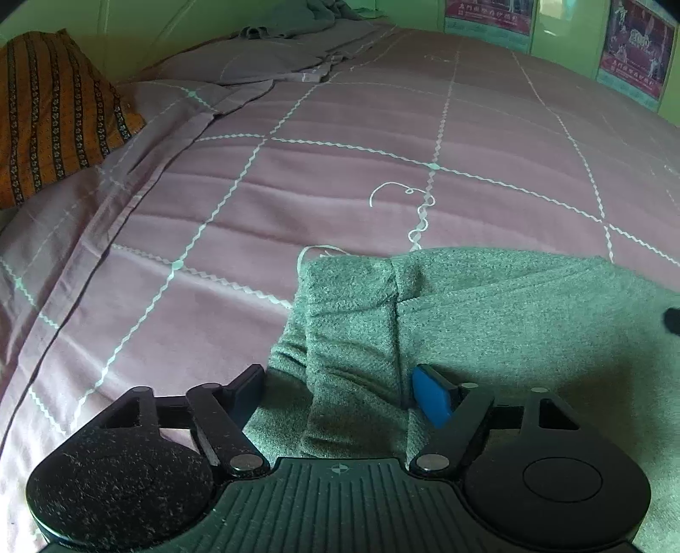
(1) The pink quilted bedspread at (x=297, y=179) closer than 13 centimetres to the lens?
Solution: no
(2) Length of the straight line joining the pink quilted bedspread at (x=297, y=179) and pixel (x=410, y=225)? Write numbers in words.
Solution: ten centimetres
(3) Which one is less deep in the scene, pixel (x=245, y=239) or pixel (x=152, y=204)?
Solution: pixel (x=245, y=239)
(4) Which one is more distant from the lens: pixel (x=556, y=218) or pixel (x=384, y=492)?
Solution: pixel (x=556, y=218)
